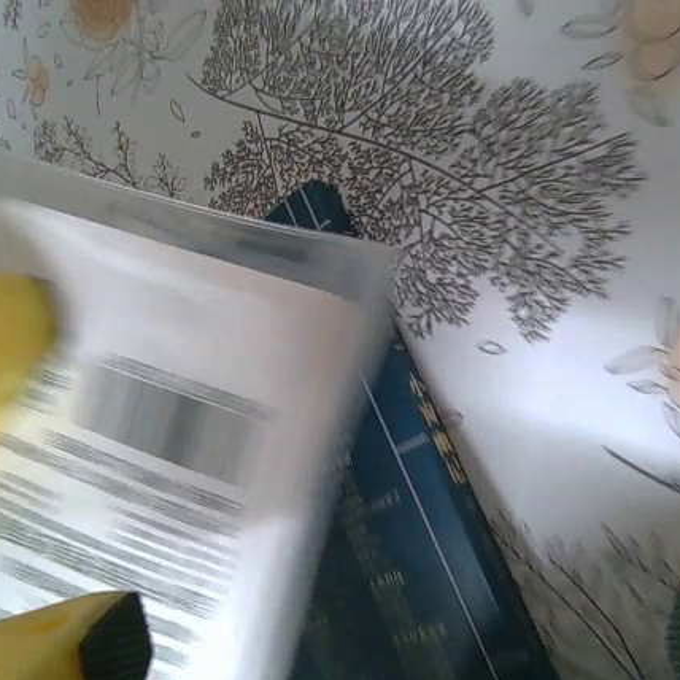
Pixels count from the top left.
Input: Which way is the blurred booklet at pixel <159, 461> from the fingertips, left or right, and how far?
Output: Left: 0.043 m.
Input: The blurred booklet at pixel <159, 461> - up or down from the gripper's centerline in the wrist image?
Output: Up.
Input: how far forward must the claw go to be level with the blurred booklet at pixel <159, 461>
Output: 0.022 m.
